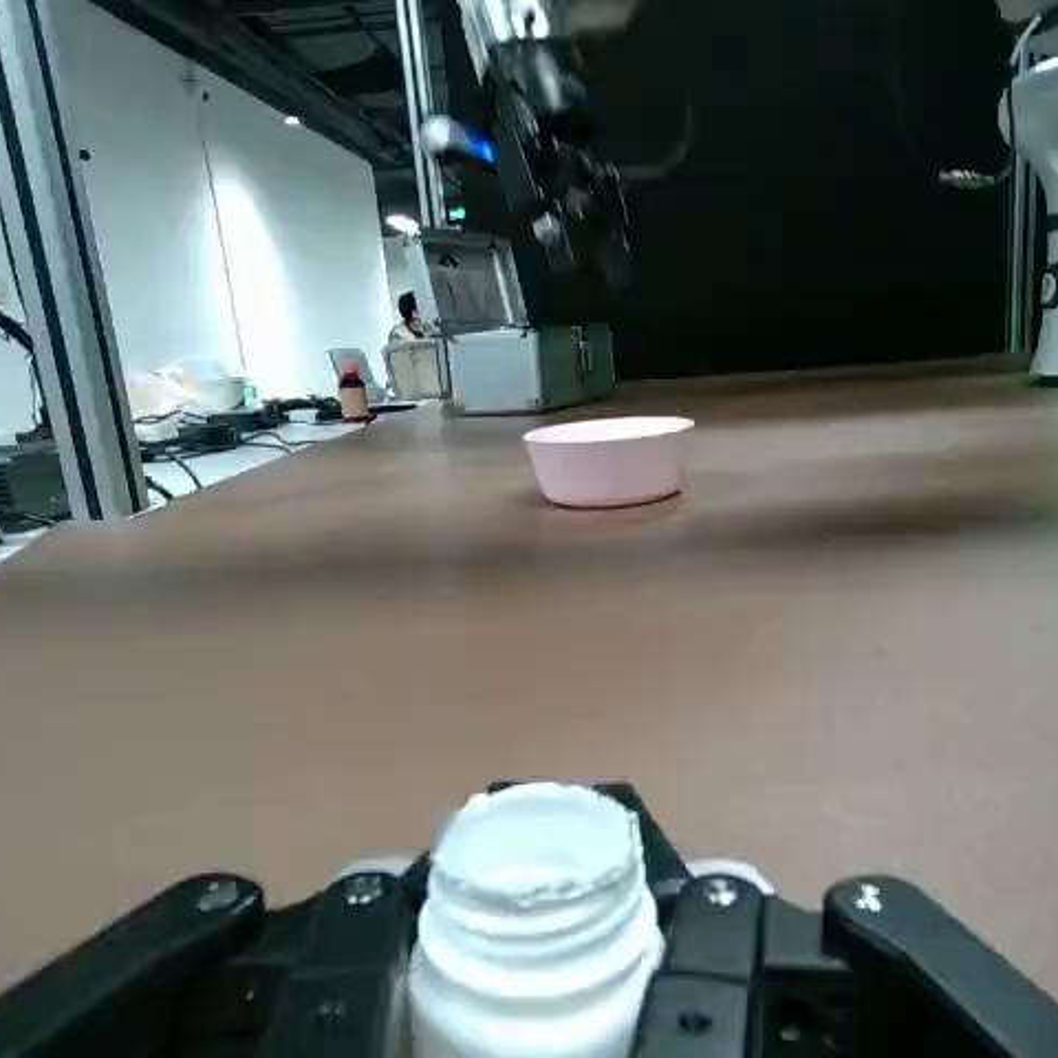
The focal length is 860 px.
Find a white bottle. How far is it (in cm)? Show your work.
Pixel: (536, 926)
Endpoints: (417, 920), (655, 920)
Size in the image = 655 - 417 = 238 px
Physical size ~ 2.9 cm
Depth = focal length * physical size / size in the image = 860 * 2.9 / 238 = 10.5 cm
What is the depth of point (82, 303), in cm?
57.8
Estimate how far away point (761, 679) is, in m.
0.283
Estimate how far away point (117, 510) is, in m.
0.621
